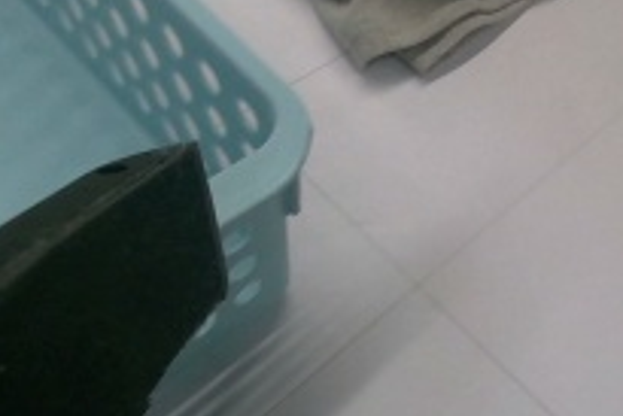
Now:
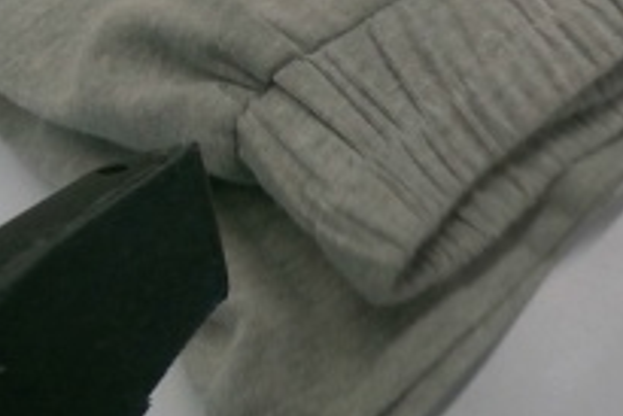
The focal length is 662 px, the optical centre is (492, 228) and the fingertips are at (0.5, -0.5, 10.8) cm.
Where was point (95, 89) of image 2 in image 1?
out of view
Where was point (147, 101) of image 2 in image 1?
out of view
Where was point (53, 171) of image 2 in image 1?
out of view
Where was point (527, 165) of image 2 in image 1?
out of view
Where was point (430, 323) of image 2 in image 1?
[458, 4]
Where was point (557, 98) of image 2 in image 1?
out of view
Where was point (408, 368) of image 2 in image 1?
[447, 20]
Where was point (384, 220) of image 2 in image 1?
out of view
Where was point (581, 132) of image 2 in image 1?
out of view
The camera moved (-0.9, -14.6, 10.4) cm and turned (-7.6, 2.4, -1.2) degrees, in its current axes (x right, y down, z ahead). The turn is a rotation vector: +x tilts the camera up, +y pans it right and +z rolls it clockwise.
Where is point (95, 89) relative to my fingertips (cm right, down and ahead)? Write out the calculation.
Match in image 1: out of view, so can't triangulate
Estimated depth ≈ 13.0 cm
Right of the camera = (x − centre x) × depth / focal length = (95 − 492) × 13.0 / 662 = -7.8 cm
Down from the camera = (y − centre y) × depth / focal length = (89 − 228) × 13.0 / 662 = -2.7 cm
Offset = (right, down, depth) − fingertips = (-7.8, -2.7, 13.0) − (0.5, -0.5, 10.8) = (-8.3, -2.2, 2.2) cm
Would the fingertips close on that exact spot? no
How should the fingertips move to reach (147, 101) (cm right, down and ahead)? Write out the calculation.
Match in image 1: out of view, so can't triangulate
Estimated depth ≈ 12.8 cm
Right of the camera = (x − centre x) × depth / focal length = (147 − 492) × 12.8 / 662 = -6.7 cm
Down from the camera = (y − centre y) × depth / focal length = (101 − 228) × 12.8 / 662 = -2.5 cm
Offset = (right, down, depth) − fingertips = (-6.7, -2.5, 12.8) − (0.5, -0.5, 10.8) = (-7.2, -2.0, 2.0) cm
Would the fingertips close on that exact spot? no
